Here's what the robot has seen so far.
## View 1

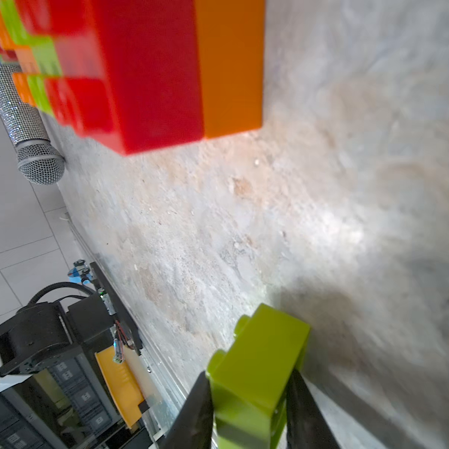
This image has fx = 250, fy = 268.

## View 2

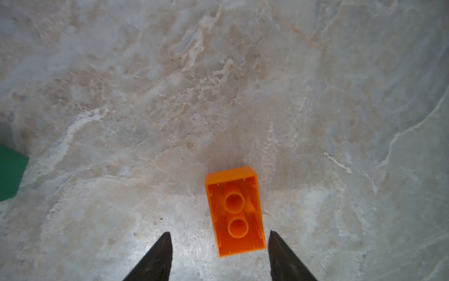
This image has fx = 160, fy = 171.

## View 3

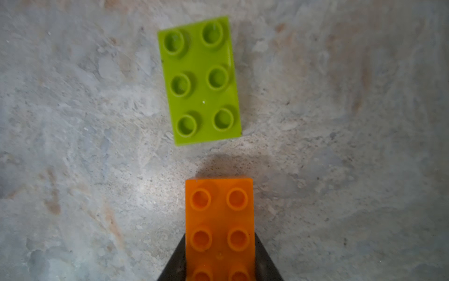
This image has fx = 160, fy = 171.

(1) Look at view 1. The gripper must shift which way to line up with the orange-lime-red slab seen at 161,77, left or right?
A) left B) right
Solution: A) left
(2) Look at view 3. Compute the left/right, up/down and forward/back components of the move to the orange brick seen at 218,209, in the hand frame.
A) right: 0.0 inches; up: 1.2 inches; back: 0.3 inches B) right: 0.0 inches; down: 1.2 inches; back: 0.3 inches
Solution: A) right: 0.0 inches; up: 1.2 inches; back: 0.3 inches
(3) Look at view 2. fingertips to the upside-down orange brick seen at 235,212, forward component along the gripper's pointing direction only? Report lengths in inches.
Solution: 0.4 inches.
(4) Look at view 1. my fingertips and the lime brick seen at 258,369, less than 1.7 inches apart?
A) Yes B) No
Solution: A) Yes
